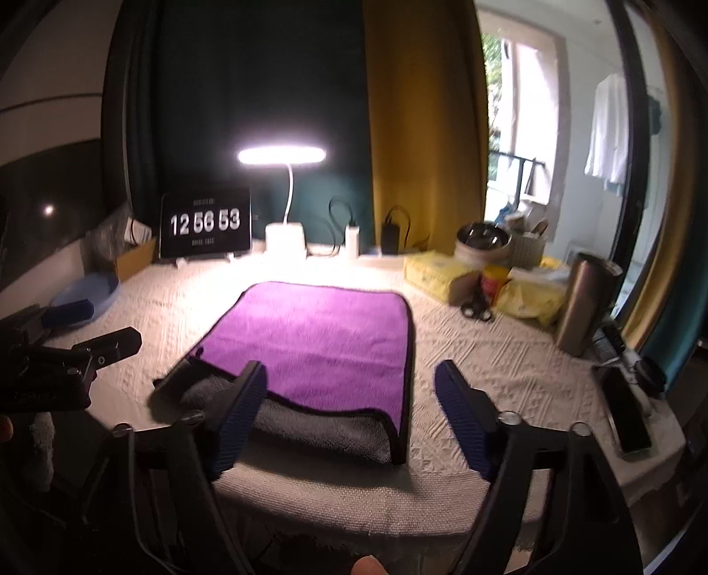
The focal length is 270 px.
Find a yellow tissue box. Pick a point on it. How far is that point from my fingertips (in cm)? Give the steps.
Where the fingertips would meet: at (352, 364), depth ≈ 12.9 cm
Yellow tissue box: at (436, 274), depth ≈ 46.4 cm
Forward = object depth − fingertip depth = 46.4 − 12.9 = 33.5 cm
Right of the fingertips ≈ 15.0 cm
Down from the fingertips ≈ -6.3 cm
Distance = √(forward² + right² + down²) = √(33.5² + 15.0² + (-6.3)²) = 37.2 cm
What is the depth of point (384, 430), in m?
0.227
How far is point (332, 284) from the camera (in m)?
0.522
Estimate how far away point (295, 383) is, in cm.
29.8
